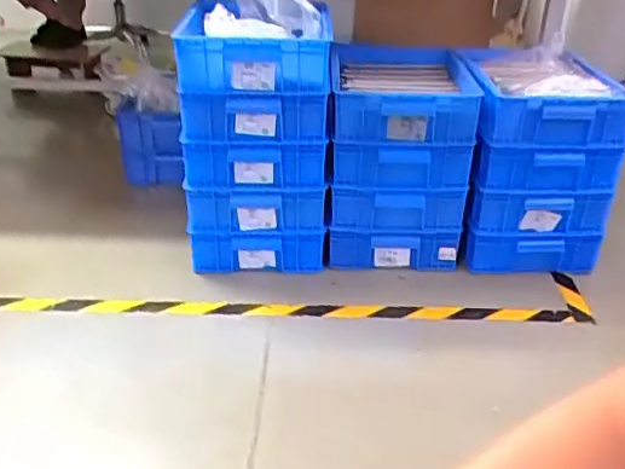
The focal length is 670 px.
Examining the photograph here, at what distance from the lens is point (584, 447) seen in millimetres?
329

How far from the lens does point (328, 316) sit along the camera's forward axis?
4.349ft

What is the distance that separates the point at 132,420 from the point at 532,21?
181.4cm

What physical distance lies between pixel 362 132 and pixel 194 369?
1.724 ft

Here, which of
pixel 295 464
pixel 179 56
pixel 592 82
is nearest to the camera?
pixel 295 464

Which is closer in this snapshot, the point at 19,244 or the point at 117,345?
the point at 117,345

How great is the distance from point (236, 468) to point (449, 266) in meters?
0.692

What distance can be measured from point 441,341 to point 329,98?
50.2cm

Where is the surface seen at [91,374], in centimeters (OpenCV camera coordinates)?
(-34.7, 21.9, 106.1)

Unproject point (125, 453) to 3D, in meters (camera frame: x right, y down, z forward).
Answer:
(-0.265, 0.311, 0.958)

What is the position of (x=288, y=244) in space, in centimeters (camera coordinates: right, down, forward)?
(-5.0, 2.1, 140.1)

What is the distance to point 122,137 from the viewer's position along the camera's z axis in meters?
1.708

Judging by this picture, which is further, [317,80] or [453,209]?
[453,209]

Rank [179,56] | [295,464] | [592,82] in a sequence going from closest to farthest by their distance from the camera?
[295,464], [179,56], [592,82]

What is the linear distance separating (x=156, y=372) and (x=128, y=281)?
339 millimetres

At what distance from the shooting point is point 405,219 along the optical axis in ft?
4.626

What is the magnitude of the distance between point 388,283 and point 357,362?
0.290m

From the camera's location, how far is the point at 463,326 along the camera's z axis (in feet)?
4.332

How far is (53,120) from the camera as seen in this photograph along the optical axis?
2.224 meters

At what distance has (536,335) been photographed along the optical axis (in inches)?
51.39

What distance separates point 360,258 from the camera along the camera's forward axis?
1.445 meters

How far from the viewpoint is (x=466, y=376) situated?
119.5 cm

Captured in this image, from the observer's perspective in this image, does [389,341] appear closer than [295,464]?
No
